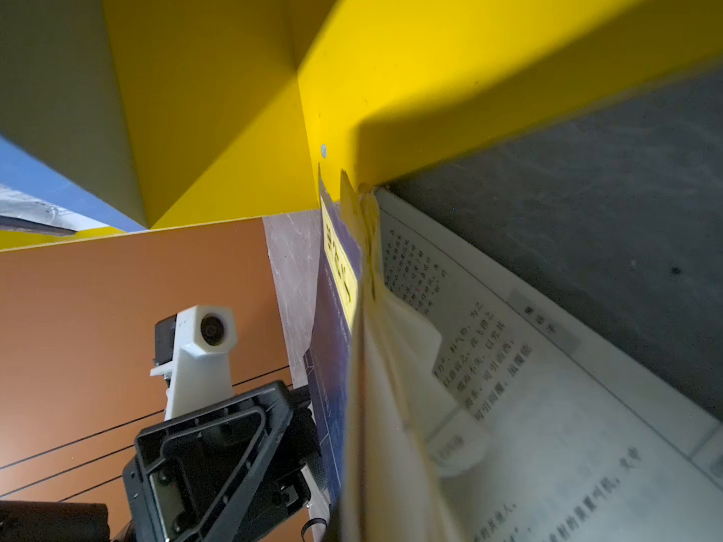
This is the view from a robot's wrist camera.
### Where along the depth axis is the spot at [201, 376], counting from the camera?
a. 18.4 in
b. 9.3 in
b.

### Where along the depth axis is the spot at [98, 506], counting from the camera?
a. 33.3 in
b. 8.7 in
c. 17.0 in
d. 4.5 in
b.

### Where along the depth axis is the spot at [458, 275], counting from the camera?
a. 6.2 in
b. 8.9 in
a.

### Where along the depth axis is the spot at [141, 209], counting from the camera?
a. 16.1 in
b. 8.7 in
b.

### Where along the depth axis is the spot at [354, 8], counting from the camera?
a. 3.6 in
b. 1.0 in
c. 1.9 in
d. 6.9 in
d.

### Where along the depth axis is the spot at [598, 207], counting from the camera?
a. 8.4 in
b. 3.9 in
b.

